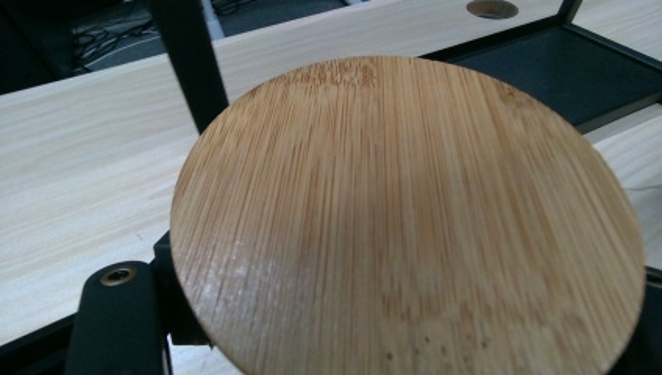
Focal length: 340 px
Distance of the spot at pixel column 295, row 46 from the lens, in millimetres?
Around 313 millimetres.
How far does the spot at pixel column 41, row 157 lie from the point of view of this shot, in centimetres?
Around 23.1 centimetres.
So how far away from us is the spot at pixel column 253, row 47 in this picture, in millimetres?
Around 315 millimetres.
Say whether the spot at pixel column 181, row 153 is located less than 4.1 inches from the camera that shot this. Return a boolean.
False
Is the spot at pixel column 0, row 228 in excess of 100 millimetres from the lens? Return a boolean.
True
